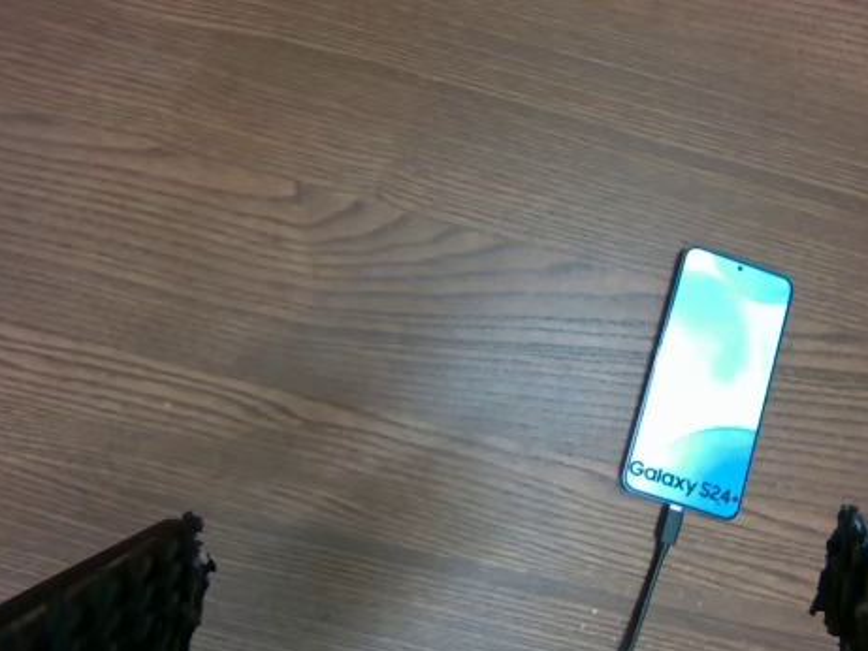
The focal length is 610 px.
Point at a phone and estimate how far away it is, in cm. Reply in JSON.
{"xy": [688, 463], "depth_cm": 36.7}
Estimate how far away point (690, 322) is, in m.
0.378
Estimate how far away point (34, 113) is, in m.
0.357
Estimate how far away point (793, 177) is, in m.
0.407
